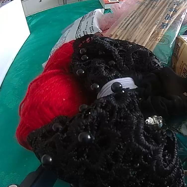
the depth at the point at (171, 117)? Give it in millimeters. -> 69 mm
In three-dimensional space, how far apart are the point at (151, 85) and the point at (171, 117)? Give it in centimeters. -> 2.0 cm
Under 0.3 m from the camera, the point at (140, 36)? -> yes
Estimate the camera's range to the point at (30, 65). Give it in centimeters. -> 22.3 cm
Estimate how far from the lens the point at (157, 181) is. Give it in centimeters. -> 5.5 cm
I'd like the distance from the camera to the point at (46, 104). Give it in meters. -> 0.084 m
